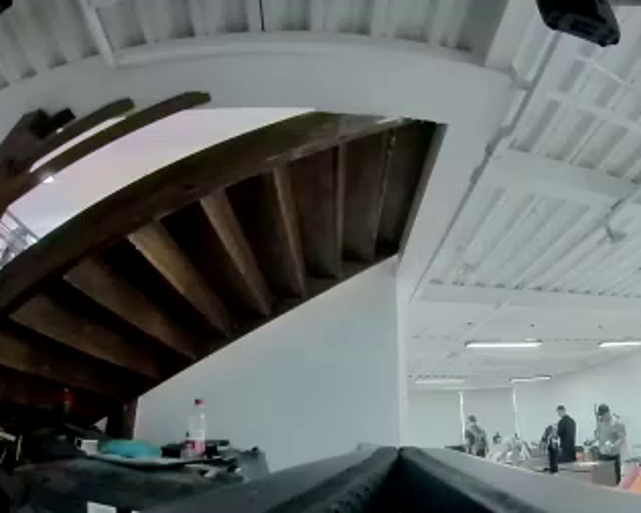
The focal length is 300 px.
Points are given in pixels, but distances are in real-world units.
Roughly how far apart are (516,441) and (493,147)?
5.638 meters

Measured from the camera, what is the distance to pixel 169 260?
4.117ft

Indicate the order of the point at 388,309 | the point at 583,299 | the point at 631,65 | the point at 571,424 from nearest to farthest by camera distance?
the point at 631,65 → the point at 388,309 → the point at 583,299 → the point at 571,424

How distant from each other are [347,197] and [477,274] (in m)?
1.731

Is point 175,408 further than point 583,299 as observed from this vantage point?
No

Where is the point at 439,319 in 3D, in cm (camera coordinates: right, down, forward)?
(148.1, 78.7, 360.1)

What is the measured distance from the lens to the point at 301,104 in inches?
46.51

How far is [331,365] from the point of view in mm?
1932

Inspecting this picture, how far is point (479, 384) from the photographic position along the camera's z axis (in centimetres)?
465.3

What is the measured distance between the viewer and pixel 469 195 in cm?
147.4

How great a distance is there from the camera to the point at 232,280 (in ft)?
5.274

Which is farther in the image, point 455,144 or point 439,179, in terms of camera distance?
point 439,179

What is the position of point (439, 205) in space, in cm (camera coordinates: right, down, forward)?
(63.4, -29.1, 158.9)

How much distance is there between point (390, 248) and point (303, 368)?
107.1cm

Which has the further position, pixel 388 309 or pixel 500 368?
pixel 500 368

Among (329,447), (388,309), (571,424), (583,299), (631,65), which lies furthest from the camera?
(571,424)

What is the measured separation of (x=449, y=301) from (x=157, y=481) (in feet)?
9.101

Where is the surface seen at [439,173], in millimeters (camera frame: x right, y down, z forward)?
(552, -414, 1388)

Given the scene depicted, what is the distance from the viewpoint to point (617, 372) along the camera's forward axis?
3768 mm

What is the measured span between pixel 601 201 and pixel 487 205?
0.729 metres

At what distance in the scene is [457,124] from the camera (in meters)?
1.145

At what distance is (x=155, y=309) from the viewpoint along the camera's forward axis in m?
1.500

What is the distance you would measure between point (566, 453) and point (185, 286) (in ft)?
19.693
